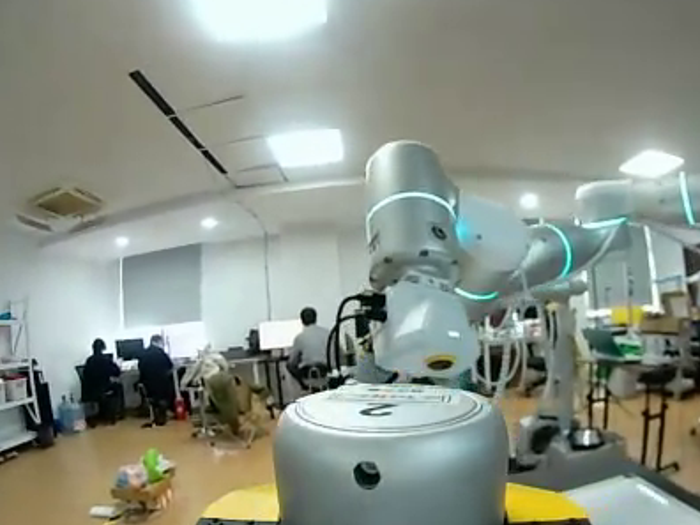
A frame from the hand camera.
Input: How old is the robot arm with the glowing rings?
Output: The photo can't show how old the robot arm is.
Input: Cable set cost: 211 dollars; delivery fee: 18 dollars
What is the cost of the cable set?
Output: 211 dollars
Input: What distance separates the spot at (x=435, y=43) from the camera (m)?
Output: 1.90 meters
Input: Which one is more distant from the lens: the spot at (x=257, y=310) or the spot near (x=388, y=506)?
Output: the spot at (x=257, y=310)
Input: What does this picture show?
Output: It shows a silver robot arm with glowing blue-green rings in a bright workspace, with people sitting at desks in the background.
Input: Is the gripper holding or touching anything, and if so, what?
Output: Nothing that can be seen
